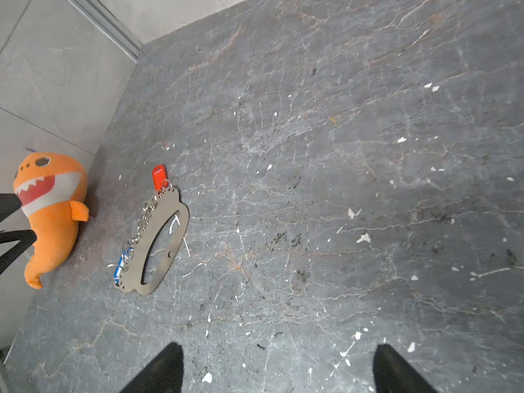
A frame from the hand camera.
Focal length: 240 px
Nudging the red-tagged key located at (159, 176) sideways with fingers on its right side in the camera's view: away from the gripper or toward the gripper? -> away from the gripper
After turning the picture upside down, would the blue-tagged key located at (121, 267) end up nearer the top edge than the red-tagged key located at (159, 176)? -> yes
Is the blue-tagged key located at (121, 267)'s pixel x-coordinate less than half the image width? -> yes
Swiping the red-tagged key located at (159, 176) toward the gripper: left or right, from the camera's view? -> right
